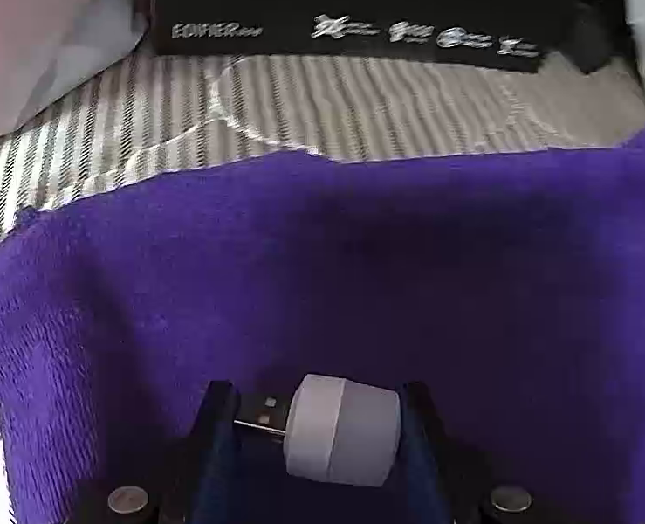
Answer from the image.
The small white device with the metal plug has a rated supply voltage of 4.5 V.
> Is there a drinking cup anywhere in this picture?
No, there is no drinking cup in view.
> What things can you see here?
USB plug-in device, purple cloth, striped fabric, black box, gripper
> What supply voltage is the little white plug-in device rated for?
The little white device is rated for 4.5 V.
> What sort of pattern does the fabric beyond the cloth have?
Dark and light stripes
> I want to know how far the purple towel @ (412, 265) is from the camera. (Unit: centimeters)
16.9
